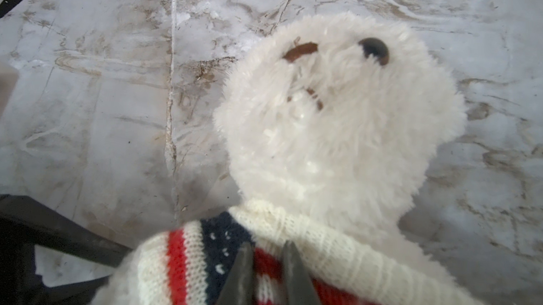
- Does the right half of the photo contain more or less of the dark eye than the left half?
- more
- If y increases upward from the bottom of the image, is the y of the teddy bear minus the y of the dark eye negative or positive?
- negative
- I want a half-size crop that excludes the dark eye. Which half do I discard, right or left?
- right
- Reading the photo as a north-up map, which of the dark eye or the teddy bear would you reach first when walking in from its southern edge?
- the teddy bear
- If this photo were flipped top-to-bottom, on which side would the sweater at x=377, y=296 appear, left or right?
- right
